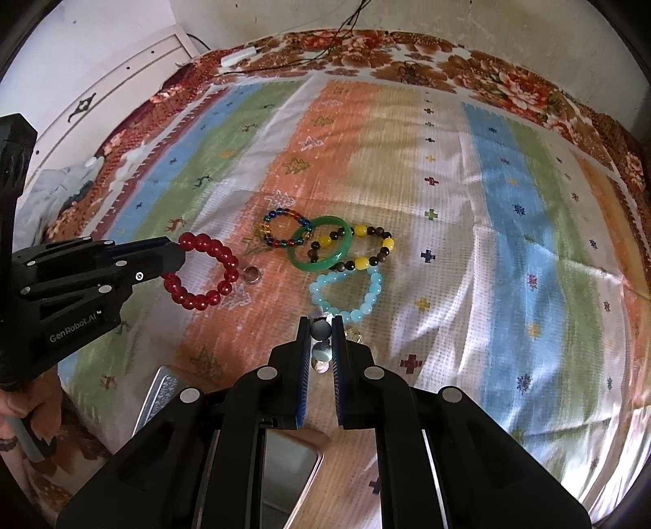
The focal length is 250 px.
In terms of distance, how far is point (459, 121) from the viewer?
1.235 feet

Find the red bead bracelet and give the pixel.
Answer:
(202, 270)

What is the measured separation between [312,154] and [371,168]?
93 mm

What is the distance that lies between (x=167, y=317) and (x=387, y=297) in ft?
0.793

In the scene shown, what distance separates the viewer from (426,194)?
0.943ft

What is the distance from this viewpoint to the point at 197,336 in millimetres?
231

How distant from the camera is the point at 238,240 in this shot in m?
0.286

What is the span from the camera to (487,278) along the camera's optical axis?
22.7cm

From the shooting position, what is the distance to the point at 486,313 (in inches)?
8.36

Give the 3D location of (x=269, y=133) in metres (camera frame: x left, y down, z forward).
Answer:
(0.098, -0.237, 0.392)

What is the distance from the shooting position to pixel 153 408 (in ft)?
0.470

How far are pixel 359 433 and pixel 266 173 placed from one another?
34.1cm

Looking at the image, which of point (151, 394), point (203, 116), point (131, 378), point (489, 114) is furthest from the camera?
point (203, 116)

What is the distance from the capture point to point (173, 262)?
0.440 feet

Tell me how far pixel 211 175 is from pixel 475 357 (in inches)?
16.69

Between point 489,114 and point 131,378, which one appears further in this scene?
point 489,114

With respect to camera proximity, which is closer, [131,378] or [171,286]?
[171,286]

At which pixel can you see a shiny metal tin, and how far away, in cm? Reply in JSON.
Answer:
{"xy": [162, 392], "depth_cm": 15.6}

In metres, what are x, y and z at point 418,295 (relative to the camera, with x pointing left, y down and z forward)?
(-0.091, 0.028, 0.231)

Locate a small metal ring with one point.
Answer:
(252,274)
